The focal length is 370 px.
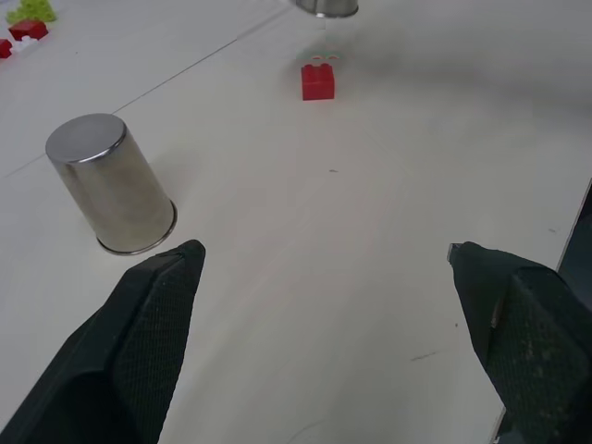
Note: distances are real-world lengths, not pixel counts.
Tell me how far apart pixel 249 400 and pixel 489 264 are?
147 millimetres

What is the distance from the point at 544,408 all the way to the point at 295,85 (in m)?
0.34

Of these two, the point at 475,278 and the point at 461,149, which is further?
the point at 461,149

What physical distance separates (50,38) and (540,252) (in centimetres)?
58.5

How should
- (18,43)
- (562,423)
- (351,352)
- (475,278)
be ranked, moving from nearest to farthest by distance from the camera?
(562,423), (475,278), (351,352), (18,43)

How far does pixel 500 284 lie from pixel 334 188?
0.20 meters

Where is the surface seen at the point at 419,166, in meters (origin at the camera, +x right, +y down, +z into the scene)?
(0.095, -0.044, 0.280)

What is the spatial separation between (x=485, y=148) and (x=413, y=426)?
217 millimetres

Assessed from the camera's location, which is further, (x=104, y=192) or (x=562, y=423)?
(x=104, y=192)

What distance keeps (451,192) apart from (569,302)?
21.1cm

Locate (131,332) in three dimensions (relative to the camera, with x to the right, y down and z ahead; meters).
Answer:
(-0.028, 0.019, 0.062)

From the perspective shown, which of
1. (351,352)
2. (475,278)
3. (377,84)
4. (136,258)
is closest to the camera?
(475,278)

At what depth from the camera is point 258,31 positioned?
1.411ft

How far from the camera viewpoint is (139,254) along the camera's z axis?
0.25 m

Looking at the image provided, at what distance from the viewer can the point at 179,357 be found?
8.1 cm

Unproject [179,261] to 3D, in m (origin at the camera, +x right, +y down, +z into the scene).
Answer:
(-0.027, 0.009, 0.084)

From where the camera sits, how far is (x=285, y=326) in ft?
0.68

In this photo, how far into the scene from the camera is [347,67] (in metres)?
0.37

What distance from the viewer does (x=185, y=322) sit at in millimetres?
85

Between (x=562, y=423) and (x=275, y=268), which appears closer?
(x=562, y=423)

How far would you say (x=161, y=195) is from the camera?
0.25 meters

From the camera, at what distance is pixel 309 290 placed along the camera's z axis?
22.1 cm

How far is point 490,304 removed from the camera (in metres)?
0.08
